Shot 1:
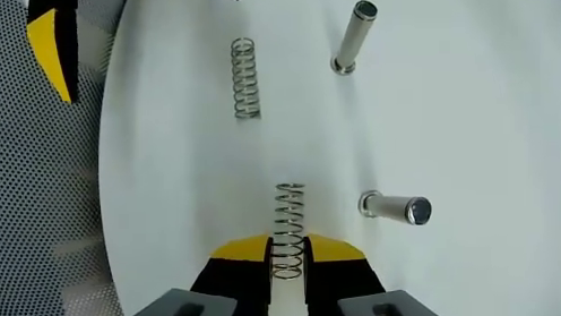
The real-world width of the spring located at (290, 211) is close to 1.8 centimetres.
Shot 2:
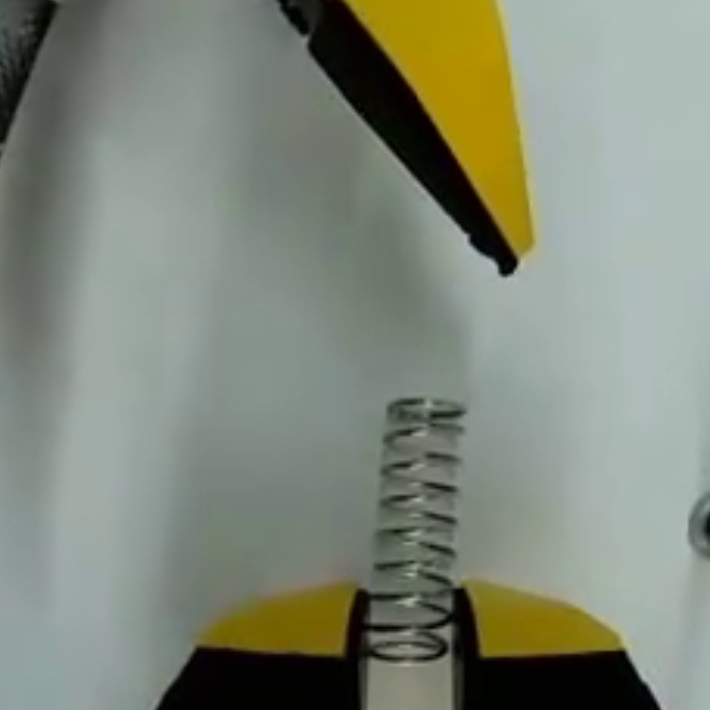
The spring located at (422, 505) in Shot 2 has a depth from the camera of 12.8 centimetres.
